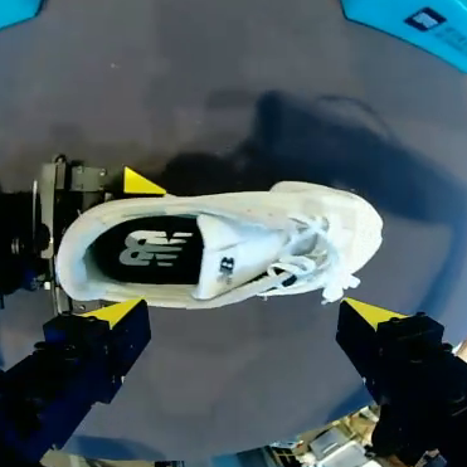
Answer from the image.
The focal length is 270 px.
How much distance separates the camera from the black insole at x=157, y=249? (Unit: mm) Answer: Looks like 206 mm.
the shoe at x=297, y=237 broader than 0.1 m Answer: no
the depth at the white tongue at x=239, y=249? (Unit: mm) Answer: Around 161 mm.
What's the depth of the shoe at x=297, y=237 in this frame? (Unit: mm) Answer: About 180 mm.
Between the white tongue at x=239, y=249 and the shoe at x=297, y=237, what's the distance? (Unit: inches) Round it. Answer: It comes to 2 in.
